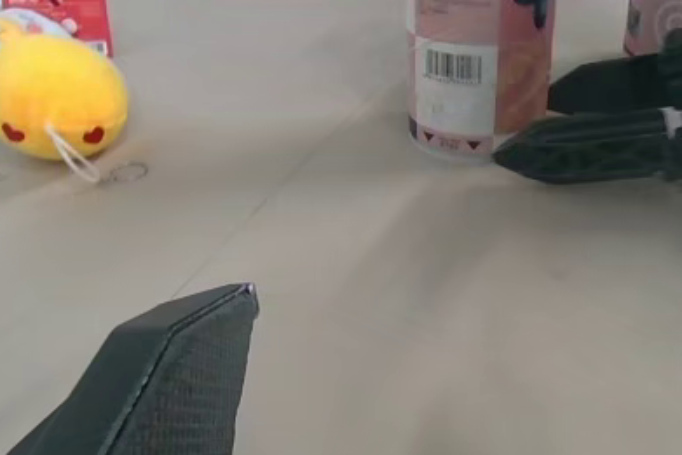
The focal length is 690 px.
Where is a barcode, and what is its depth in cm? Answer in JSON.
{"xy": [452, 68], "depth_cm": 29.6}
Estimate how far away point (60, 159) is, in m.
0.337
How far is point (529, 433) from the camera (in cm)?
18.9
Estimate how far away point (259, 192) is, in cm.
31.1
